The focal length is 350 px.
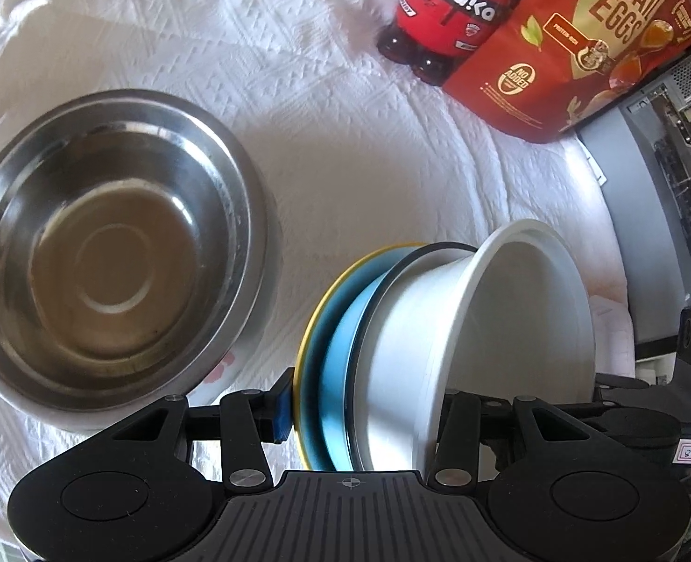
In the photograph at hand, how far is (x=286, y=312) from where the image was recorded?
8.41 inches

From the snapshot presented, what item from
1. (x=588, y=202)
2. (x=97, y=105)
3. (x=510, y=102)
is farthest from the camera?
(x=588, y=202)

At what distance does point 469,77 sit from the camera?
1.032 feet

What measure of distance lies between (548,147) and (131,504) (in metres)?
0.527

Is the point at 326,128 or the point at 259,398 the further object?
the point at 326,128

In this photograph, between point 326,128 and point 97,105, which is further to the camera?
point 326,128

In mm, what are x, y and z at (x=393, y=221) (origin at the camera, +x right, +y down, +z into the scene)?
(37, -46, 263)

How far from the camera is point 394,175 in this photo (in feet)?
0.905

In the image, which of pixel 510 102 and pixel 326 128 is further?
pixel 510 102

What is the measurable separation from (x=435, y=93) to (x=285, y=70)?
16.8cm

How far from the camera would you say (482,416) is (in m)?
0.085

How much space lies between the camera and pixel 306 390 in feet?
0.379

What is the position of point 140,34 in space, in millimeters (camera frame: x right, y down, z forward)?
(-177, -215, 207)

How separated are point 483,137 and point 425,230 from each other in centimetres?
16.5

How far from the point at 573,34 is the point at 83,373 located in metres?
0.452

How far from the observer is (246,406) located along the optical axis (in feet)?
0.297

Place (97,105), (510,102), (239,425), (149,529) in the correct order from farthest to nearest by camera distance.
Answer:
(510,102) > (97,105) > (239,425) > (149,529)

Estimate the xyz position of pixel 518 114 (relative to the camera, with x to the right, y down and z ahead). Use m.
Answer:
(0.195, -0.191, 0.329)

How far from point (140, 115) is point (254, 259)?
0.111m

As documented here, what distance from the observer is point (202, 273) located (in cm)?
19.0

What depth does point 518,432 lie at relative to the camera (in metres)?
0.072

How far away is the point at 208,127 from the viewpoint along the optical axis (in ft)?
0.525

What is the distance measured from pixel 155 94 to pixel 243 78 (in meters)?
0.115
